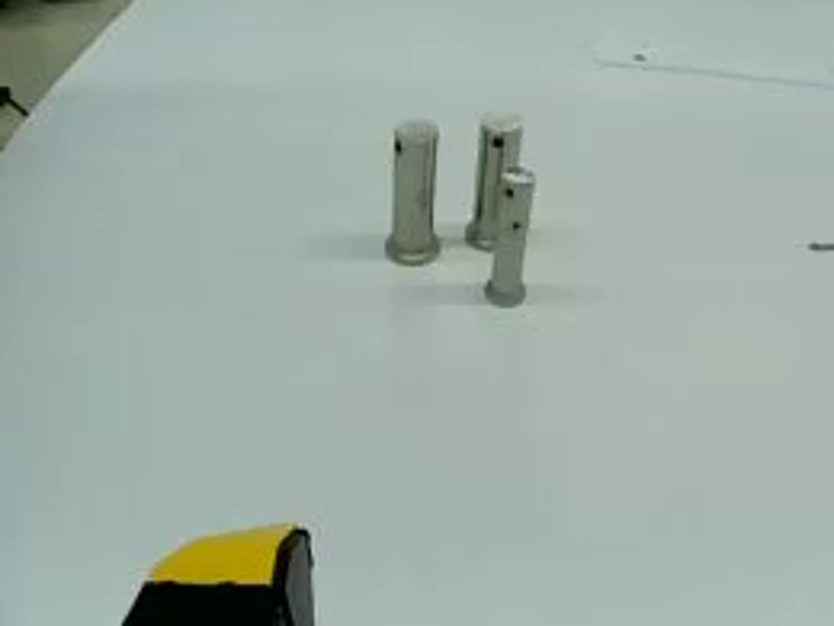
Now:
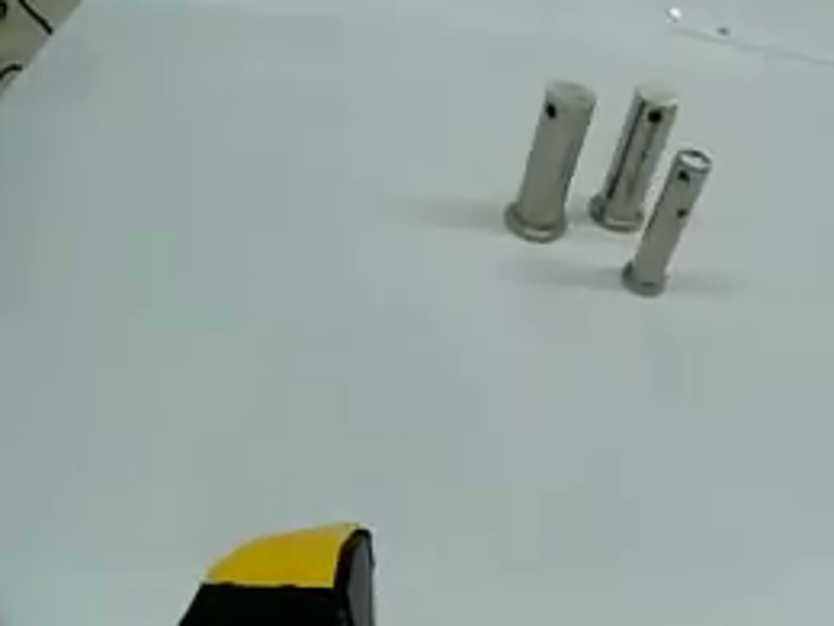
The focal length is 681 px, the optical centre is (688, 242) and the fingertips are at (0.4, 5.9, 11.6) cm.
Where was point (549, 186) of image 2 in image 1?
[412, 215]
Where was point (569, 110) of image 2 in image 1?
[413, 145]
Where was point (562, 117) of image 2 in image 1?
[409, 152]
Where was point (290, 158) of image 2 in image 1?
[218, 207]
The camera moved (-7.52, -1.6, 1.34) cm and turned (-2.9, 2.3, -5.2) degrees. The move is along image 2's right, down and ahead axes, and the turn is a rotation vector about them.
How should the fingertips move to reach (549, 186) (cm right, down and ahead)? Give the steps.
In image 1: (412, 215)
Lens distortion: too large to triangulate
Depth ~ 27.1 cm
Right of the camera = (x - centre x) * depth / focal length = (549 - 688) * 27.1 / 681 = -5.5 cm
Down from the camera = (y - centre y) * depth / focal length = (186 - 242) * 27.1 / 681 = -2.2 cm
Offset = (right, down, depth) - fingertips = (-5.5, -2.2, 27.1) - (0.4, 5.9, 11.6) = (-5.9, -8.1, 15.5) cm
Would closing now pinch that exact spot? no
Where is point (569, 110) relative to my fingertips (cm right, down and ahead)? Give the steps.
In image 1: (413, 145)
Lens distortion: too large to triangulate
Depth ~ 25.1 cm
Right of the camera ~ -4.5 cm
Down from the camera ~ -5.0 cm
Offset = (right, down, depth) - fingertips = (-4.5, -5.0, 25.1) - (0.4, 5.9, 11.6) = (-4.9, -10.9, 13.5) cm
Would closing now pinch that exact spot? no
